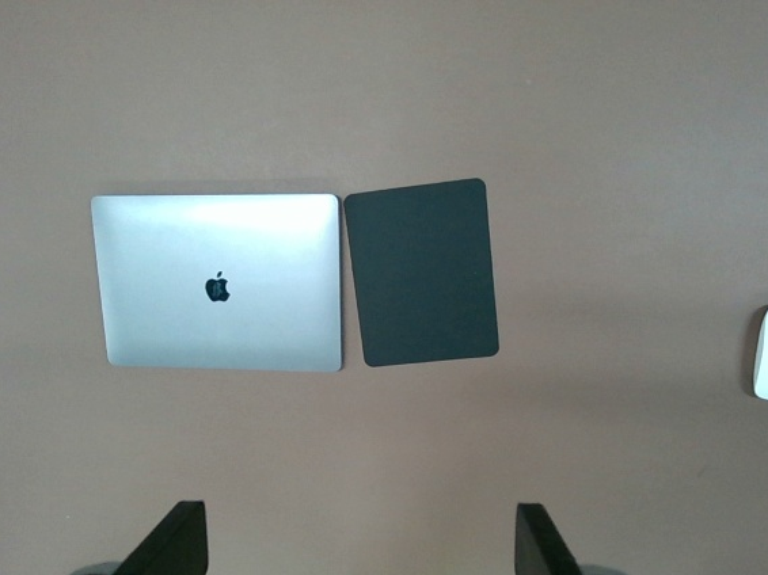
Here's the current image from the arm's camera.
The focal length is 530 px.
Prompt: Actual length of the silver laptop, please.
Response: 30.6 centimetres, roughly.

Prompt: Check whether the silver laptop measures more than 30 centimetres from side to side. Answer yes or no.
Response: no

